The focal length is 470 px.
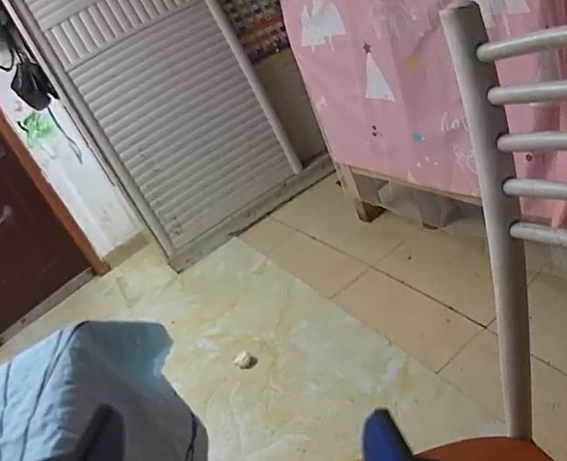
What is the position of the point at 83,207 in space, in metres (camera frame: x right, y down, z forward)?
(-1.093, -0.154, 2.436)

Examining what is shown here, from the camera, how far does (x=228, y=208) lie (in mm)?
2169

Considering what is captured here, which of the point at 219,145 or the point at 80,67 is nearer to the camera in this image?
the point at 80,67

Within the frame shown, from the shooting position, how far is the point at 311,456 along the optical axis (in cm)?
101.6

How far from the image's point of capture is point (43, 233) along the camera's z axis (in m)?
2.37

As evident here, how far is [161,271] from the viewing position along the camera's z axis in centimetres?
222.4

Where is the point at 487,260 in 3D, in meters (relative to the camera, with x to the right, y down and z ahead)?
(0.621, 0.073, 1.339)

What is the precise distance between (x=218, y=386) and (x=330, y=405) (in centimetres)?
39.4

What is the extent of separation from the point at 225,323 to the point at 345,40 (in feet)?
3.36

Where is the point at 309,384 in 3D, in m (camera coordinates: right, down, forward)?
(0.074, 0.410, 1.223)

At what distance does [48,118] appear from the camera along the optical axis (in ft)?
7.28

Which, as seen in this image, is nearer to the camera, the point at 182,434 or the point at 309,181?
the point at 182,434

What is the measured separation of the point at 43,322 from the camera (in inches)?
92.77

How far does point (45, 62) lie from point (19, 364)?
5.619 feet

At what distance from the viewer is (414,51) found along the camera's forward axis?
3.781ft

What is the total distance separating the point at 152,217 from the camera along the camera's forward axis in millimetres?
2001

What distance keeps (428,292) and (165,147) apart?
1242 millimetres

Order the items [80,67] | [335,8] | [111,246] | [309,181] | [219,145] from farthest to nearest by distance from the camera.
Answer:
1. [111,246]
2. [309,181]
3. [219,145]
4. [80,67]
5. [335,8]

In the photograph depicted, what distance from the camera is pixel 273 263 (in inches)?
72.56

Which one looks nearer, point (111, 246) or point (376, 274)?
point (376, 274)

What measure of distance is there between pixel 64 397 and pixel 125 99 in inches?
70.15

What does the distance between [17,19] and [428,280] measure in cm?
180.5

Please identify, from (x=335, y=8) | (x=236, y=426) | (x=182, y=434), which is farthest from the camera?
(x=335, y=8)
